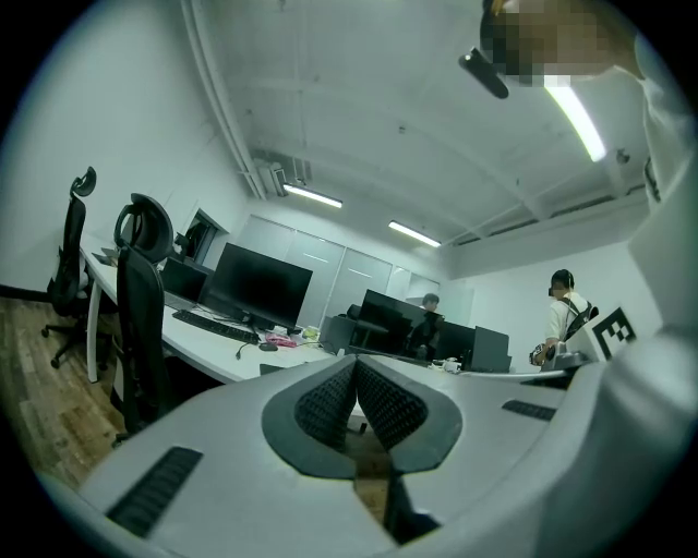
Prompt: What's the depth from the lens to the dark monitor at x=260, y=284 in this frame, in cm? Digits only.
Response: 87.7

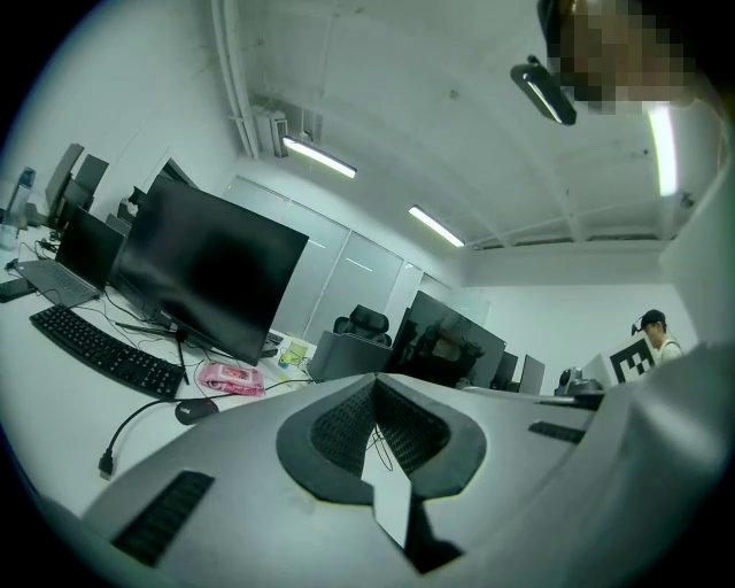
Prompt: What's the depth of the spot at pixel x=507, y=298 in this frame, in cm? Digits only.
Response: 276.7

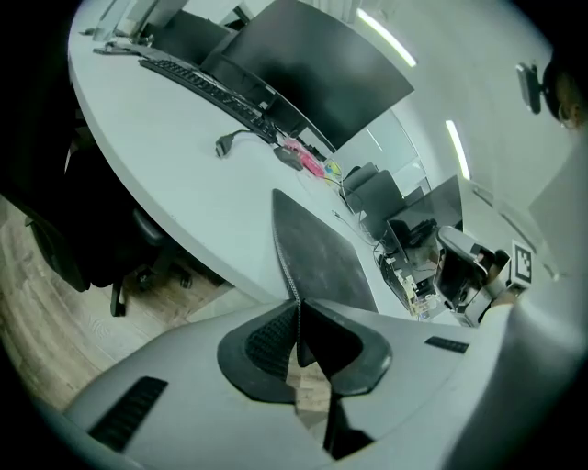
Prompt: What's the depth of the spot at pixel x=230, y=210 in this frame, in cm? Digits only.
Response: 11.8

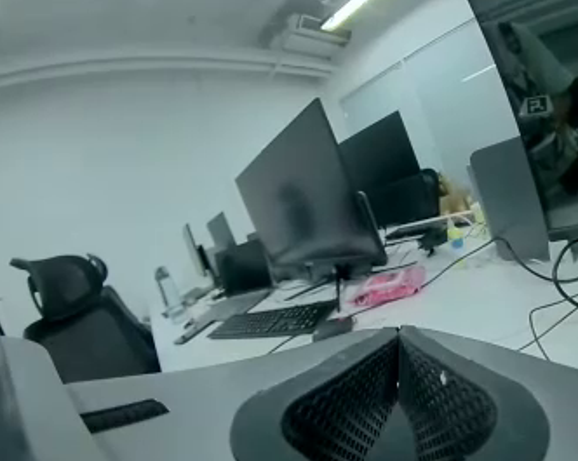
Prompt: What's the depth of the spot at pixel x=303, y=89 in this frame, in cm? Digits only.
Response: 351.1

